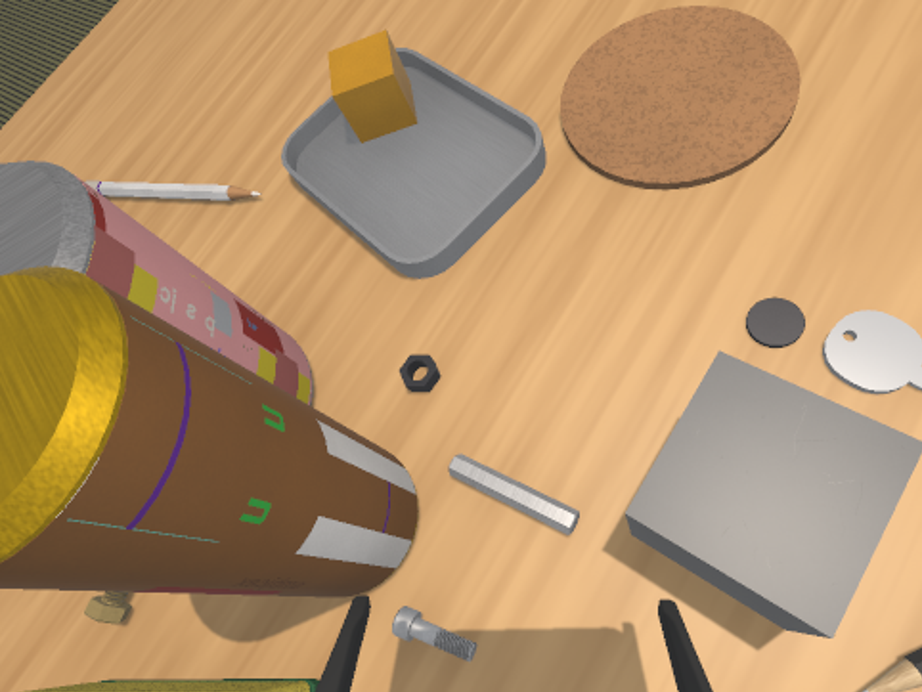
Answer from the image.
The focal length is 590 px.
I need the distance between the fingertips and pixel x=901, y=580. Tell me briefly. -> The distance from the fingertips to pixel x=901, y=580 is 0.115 metres.
Q: how far are the fingertips from the coin at x=775, y=322? Use a full sentence. -> The separation between the fingertips and the coin at x=775, y=322 measures 0.132 metres.
How far laterally do the gripper fingers have to travel to be aligned with the block at x=773, y=494? Use a full sentence. -> To line the gripper up with the block at x=773, y=494, it needs to move 0.060 metres to the right.
Is the bolt at x=431, y=633 beyond where the jaws end up after a 0.013 metres advance along their pointing direction? -> Yes
By how much, and which way, is the tray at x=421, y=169 off to the side of the gripper? Use a full sentence. -> The arm's lateral step to align the jaws with the tray is 0.041 metres to the left.
Work out how far left or right pixel x=471, y=31 is from the claw. Use a full sentence. -> Seen from the wrist camera, pixel x=471, y=31 is offset from the fingertips by 0.022 metres to the left.
